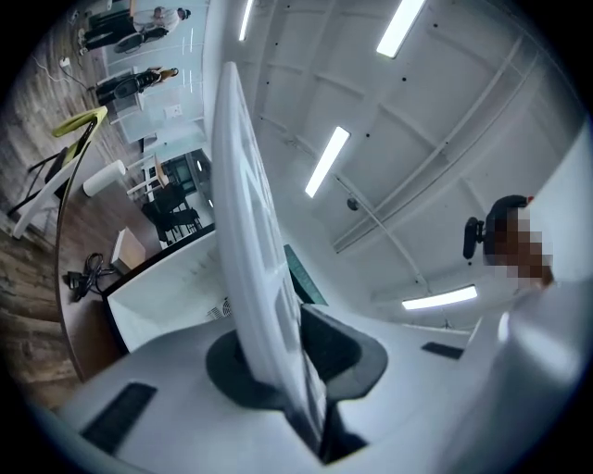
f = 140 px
the surface at x=266, y=126 distance from the surface at x=297, y=180: 1.90 meters
closest between the surface at x=373, y=278 and the surface at x=297, y=180: the surface at x=373, y=278
more distant: the surface at x=268, y=129 or the surface at x=396, y=239: the surface at x=268, y=129
the surface at x=266, y=126 depth: 3.33 meters
true distance the surface at x=179, y=280 to the surface at x=294, y=218: 3.23 meters
the surface at x=294, y=218 depth from viewpoint: 3.51 meters
